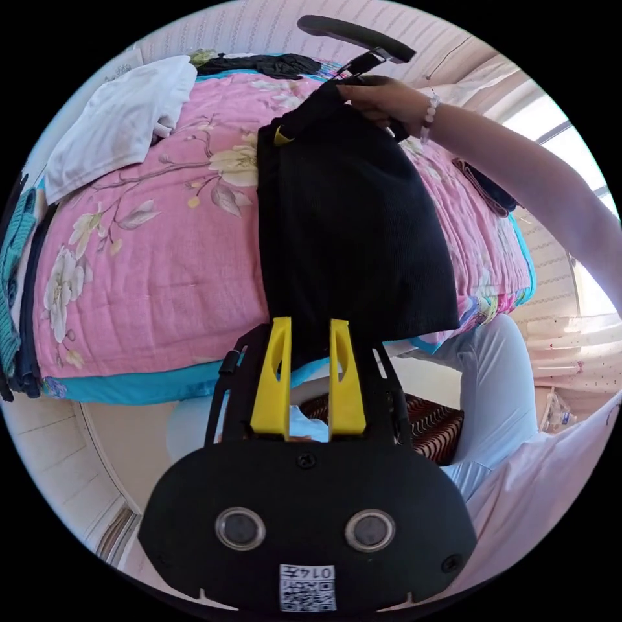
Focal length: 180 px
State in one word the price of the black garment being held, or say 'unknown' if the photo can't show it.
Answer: Unknown
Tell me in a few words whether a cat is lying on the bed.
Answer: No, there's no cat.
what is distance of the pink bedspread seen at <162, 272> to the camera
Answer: Around 13.9 cm.
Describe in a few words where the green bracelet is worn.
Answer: On the wrist, but it's pale pink.
